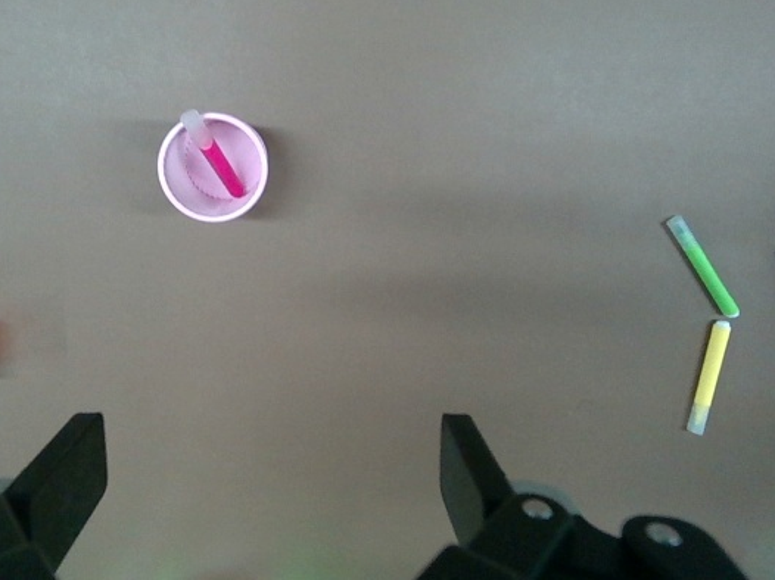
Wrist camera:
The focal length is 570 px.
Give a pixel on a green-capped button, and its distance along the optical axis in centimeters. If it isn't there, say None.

None

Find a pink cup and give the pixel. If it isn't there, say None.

column 181, row 186

